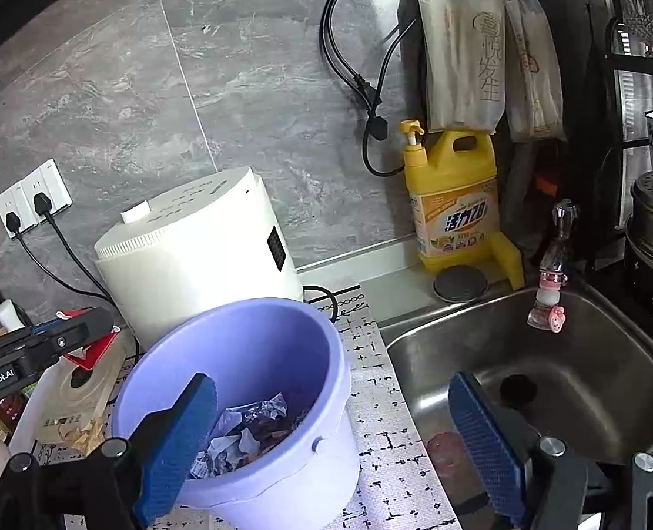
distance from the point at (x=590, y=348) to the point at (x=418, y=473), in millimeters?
Best guess: 326 mm.
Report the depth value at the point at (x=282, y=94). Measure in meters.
I'd say 0.477 m.
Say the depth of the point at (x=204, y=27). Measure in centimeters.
About 41.4 cm.
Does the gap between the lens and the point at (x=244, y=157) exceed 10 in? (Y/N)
Y
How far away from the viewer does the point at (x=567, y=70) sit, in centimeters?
Around 39.8 cm.
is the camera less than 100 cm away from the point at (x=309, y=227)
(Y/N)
Y
